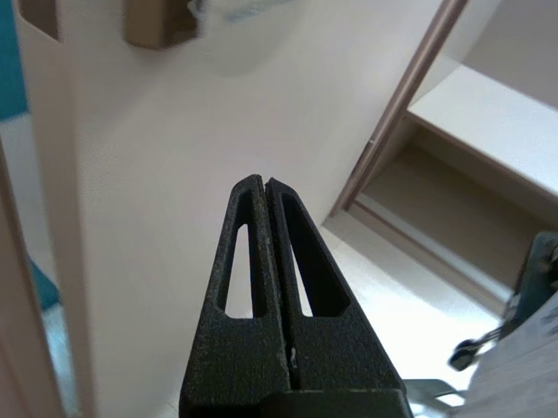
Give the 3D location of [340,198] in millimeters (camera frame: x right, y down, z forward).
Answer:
(193, -33, 1369)

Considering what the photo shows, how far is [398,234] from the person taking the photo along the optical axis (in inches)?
54.69

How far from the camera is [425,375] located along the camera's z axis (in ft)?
3.739

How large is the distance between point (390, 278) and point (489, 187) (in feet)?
1.961

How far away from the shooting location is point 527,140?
1275mm

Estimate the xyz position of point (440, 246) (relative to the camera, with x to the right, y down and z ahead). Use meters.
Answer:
(0.502, 0.118, 1.392)

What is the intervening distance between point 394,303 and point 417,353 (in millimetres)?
144

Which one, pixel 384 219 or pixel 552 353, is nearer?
pixel 552 353

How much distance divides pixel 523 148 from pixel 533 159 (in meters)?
0.043

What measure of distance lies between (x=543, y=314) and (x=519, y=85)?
1.193 metres

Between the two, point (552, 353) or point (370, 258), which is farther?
point (370, 258)

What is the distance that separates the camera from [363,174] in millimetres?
1362

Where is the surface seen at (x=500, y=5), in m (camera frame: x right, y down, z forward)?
(0.675, -0.625, 1.373)

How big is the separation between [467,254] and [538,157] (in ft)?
1.165

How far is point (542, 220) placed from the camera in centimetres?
159.5

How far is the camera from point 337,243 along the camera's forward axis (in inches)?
52.44

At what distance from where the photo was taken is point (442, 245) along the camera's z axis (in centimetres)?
139.9

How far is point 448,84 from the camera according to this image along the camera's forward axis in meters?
1.364

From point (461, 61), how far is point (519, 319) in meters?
1.078

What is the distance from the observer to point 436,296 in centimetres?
132.2
